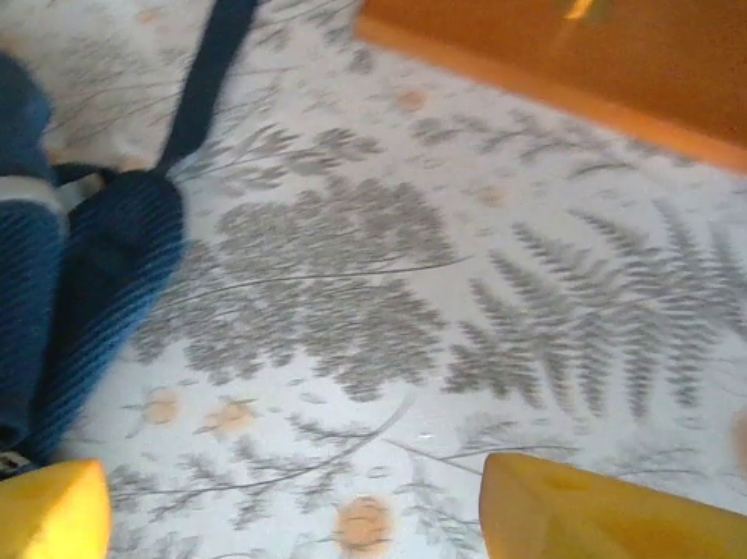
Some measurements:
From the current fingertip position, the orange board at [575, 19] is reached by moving 6.0 inches to the right, 2.2 inches up and 10.4 inches forward.
